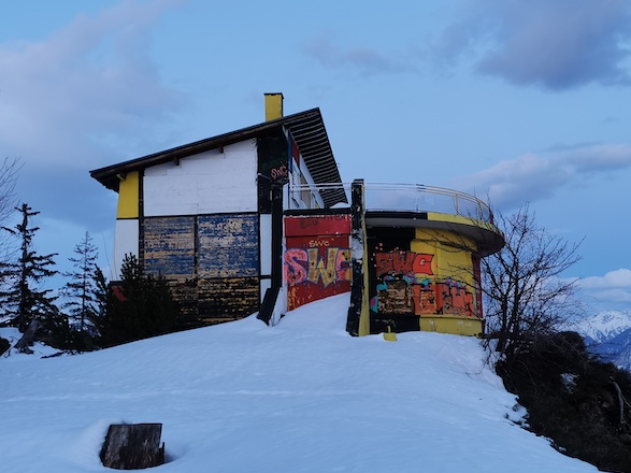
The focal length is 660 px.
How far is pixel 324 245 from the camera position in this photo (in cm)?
2255

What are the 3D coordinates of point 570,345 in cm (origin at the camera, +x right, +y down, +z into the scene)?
(880, 376, 2248)

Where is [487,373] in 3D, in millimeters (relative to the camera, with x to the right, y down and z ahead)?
(5382, 4286, 20420)

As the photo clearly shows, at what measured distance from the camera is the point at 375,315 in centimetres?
2328

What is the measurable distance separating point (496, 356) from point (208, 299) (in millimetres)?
10214

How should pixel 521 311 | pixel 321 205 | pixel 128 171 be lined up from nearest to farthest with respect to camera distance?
1. pixel 521 311
2. pixel 128 171
3. pixel 321 205

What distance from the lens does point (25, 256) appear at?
140 ft

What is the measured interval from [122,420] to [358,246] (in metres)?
12.3

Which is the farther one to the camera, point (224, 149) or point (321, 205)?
point (321, 205)

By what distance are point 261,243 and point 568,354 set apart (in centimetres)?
1125

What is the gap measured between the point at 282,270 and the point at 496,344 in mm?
7811

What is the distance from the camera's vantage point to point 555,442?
14.6m

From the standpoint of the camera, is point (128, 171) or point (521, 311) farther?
point (128, 171)

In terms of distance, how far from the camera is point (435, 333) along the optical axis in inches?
870

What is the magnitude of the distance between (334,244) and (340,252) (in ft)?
1.03

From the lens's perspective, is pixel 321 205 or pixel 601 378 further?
pixel 321 205

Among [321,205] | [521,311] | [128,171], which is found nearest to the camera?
[521,311]

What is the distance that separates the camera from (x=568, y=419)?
18499mm

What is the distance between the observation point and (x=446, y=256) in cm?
2434

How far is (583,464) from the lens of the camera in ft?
31.2

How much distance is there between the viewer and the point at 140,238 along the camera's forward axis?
2478 centimetres

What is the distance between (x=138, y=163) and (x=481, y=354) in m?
14.1

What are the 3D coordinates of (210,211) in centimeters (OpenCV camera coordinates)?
(-388, -93, 2459)
